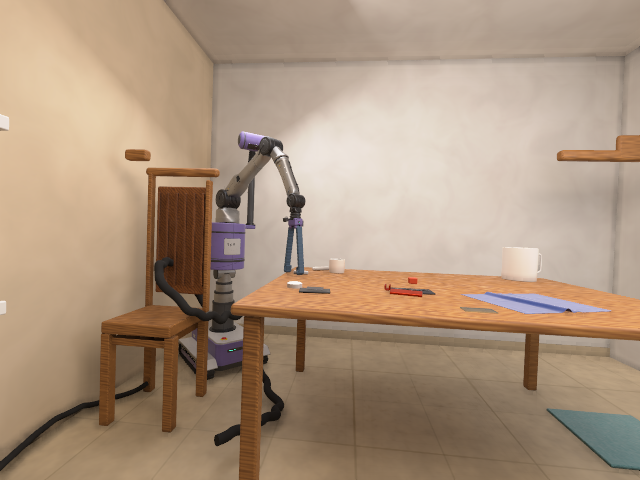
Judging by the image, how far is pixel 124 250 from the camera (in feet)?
6.099

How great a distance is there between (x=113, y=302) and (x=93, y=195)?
25.06 inches

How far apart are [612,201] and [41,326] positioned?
4091 mm

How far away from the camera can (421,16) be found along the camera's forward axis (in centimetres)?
221.0

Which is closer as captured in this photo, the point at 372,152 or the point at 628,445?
the point at 628,445

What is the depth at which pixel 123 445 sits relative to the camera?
53.23 inches

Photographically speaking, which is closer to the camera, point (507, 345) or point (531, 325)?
point (531, 325)

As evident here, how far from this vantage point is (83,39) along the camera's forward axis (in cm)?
152.5

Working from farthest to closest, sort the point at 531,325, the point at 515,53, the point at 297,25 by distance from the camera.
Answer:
1. the point at 515,53
2. the point at 297,25
3. the point at 531,325

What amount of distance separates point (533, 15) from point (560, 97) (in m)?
0.835

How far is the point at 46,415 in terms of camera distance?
4.615ft

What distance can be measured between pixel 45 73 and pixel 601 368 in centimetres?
403.0

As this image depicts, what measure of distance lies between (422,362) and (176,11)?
3.288 m

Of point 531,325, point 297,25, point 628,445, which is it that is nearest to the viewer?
point 531,325

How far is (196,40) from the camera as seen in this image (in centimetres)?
258.3

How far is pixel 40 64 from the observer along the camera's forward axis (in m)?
1.321

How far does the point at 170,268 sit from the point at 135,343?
469 mm

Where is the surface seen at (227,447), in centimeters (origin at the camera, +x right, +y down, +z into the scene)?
(-42.1, 94.5, 136.3)

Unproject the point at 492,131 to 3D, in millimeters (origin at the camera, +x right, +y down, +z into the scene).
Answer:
(1556, -978, 2698)

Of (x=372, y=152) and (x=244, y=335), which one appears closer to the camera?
(x=244, y=335)

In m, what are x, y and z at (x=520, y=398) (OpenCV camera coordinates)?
(1.259, 0.996, 1.879)

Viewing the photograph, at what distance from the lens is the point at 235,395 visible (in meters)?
1.797

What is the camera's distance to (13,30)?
1.212m
